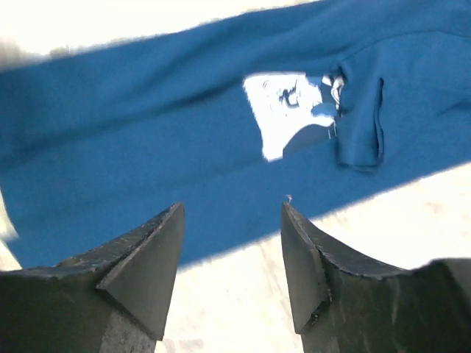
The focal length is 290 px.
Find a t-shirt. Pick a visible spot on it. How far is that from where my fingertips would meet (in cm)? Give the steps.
Where the fingertips would meet: at (230, 210), depth ~ 14.9 cm
T-shirt: at (331, 102), depth ~ 33.3 cm
Ahead = object depth - fingertip depth = 33.3 - 14.9 = 18.4 cm
Right of the fingertips ~ 10.9 cm
Down from the fingertips ~ -10.2 cm
Total distance = sqrt(ahead**2 + right**2 + down**2) = sqrt(18.4**2 + 10.9**2 + (-10.2)**2) = 23.7 cm
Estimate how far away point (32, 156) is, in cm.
28.4
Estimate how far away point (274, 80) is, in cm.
32.2
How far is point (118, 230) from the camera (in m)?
0.298
